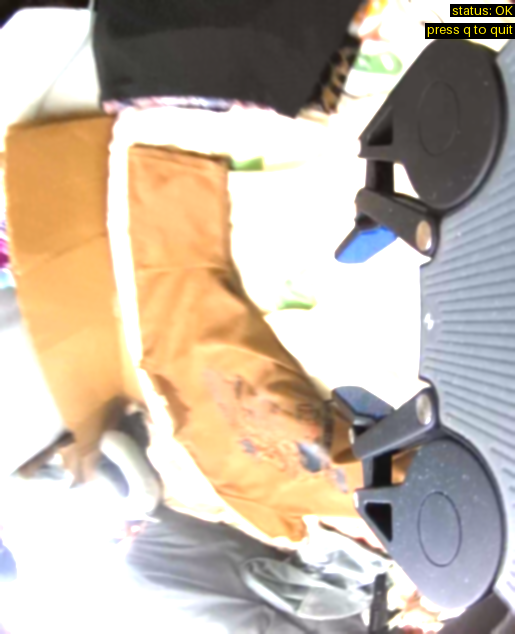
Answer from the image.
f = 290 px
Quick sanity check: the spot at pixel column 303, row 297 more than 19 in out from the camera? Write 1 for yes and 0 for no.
0
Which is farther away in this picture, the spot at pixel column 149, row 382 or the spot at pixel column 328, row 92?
The spot at pixel column 149, row 382
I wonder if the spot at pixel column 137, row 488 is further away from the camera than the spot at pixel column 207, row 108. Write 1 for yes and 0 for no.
1
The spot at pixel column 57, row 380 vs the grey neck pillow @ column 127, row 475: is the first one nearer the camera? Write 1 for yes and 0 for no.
1
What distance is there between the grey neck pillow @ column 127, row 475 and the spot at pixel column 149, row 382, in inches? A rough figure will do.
13 in
